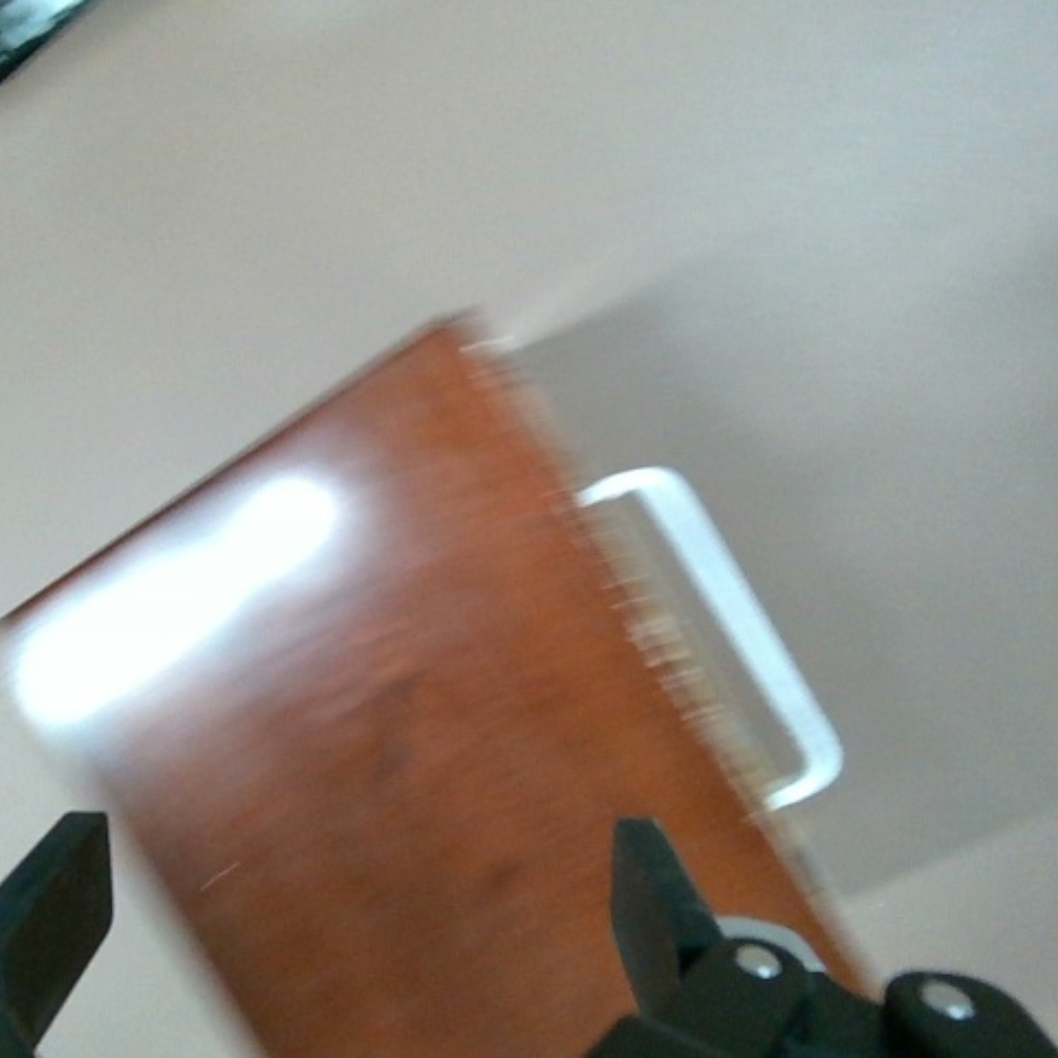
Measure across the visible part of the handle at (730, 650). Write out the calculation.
Real size: about 23.2 cm
Edge pixels: (623, 472), (816, 791)
Size in the image = sqrt((816 - 623)^2 + (791 - 472)^2) = 373 px
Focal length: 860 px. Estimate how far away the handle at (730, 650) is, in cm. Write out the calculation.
Distance = focal length * real size / size in the image = 860 * 23.2 / 373 = 53.5 cm
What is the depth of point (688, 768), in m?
0.328
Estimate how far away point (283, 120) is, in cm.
54.5
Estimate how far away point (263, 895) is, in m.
0.376
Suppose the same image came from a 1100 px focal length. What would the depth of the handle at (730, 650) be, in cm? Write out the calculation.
Distance = focal length * real size / size in the image = 1100 * 23.2 / 373 = 68.4 cm
